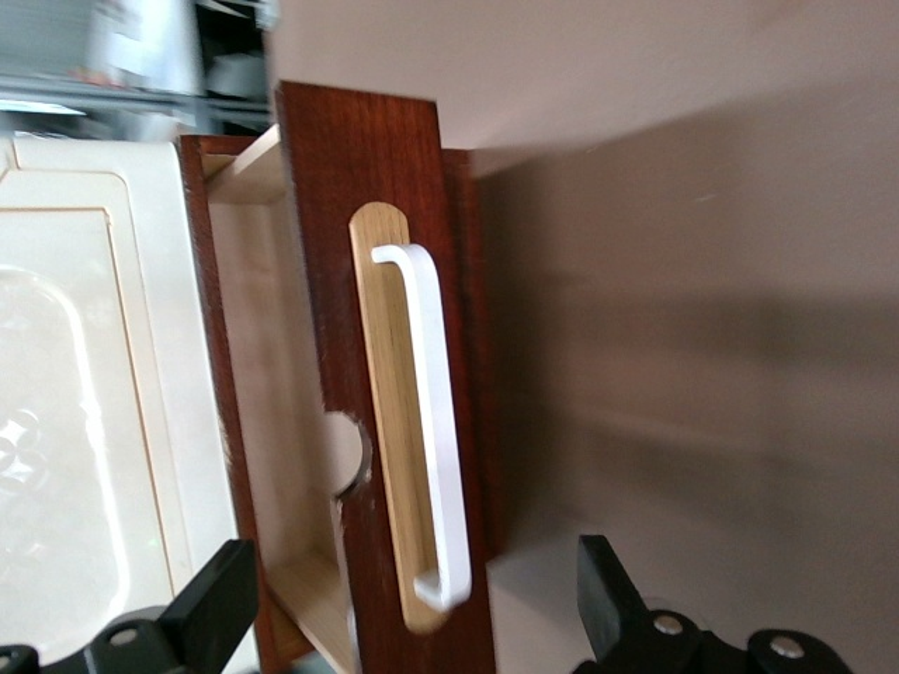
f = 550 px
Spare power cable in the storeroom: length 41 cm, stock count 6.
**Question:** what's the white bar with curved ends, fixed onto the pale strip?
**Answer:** It's a white pull handle.

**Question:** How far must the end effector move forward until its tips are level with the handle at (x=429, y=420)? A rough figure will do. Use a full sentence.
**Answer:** The forward distance from the fingertips along the approach axis to the handle at (x=429, y=420) is 2 inches.

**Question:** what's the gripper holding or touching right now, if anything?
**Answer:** The gripper isn't holding or touching anything.

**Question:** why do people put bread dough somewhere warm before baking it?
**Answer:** Warmth helps the yeast work faster so the dough rises.

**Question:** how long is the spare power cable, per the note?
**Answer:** 41 cm

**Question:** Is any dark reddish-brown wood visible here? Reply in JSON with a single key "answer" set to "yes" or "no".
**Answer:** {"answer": "yes"}

